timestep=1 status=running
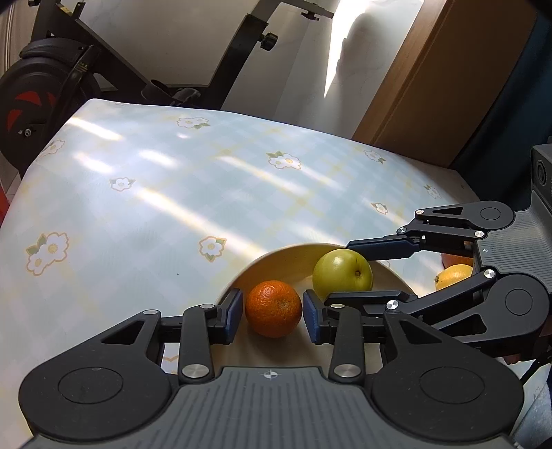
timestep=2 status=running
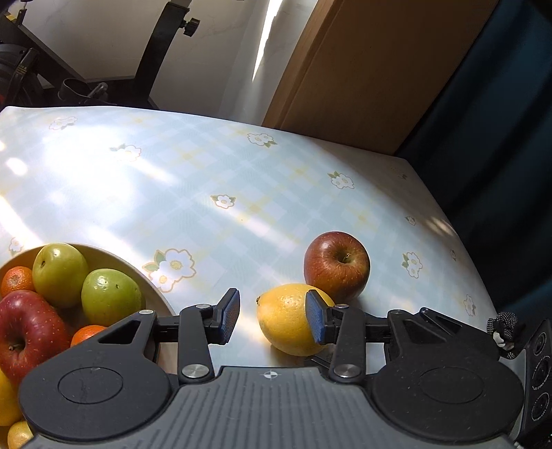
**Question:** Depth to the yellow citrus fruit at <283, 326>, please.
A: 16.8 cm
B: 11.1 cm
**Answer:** A

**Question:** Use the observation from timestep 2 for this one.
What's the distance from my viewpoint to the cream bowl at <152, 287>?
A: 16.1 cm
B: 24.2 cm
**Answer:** A

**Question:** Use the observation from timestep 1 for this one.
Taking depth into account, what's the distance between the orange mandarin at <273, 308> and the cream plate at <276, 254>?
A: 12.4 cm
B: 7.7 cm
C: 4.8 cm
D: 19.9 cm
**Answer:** C

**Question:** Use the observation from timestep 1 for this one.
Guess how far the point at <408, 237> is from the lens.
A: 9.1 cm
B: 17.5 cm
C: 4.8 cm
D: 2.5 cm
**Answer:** B

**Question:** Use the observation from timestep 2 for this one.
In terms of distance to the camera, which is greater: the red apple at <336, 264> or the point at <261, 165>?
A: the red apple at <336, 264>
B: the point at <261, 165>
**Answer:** B

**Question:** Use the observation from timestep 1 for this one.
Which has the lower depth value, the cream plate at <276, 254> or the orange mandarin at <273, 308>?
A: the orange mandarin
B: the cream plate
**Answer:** A

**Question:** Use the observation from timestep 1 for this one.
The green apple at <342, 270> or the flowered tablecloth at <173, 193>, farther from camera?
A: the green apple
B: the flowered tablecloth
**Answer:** B

